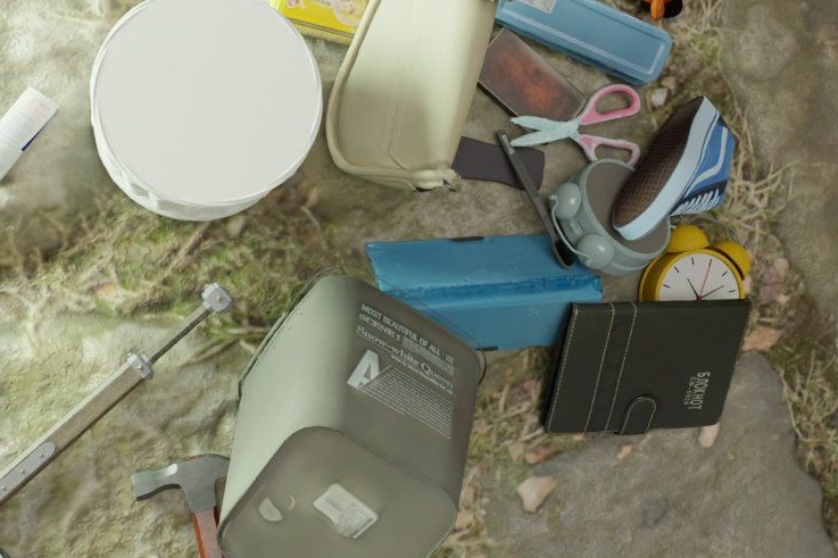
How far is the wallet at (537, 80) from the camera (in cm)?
112.4
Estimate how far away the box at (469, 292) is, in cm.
107.6
